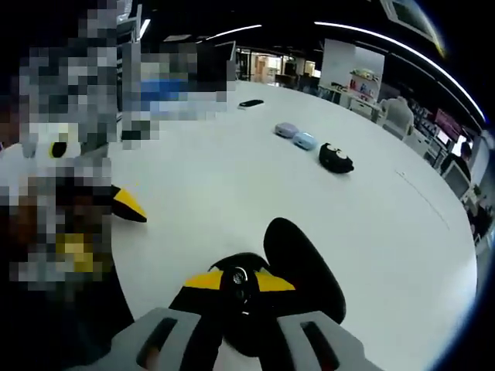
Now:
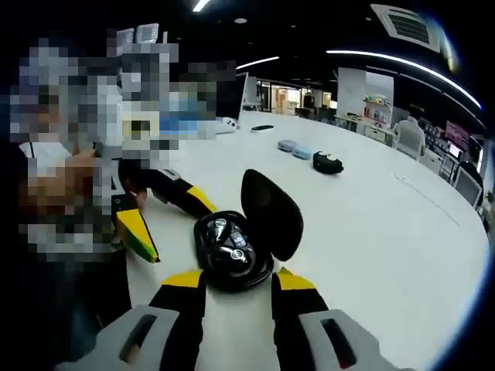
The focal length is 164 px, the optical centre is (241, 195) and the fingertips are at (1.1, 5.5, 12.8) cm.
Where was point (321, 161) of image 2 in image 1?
[330, 158]
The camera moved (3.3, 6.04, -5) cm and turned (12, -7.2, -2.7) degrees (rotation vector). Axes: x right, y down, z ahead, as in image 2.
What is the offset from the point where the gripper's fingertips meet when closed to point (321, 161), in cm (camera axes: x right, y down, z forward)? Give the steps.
In image 1: (330, 158)
Lens distortion: too large to triangulate
Depth by eye ≈ 29.2 cm
Right of the camera ≈ 15.7 cm
Down from the camera ≈ -6.6 cm
Offset = (right, down, depth) - fingertips = (15.7, -6.6, 29.2) - (1.1, 5.5, 12.8) = (14.6, -12.1, 16.4) cm
Would the fingertips close on that exact spot? no
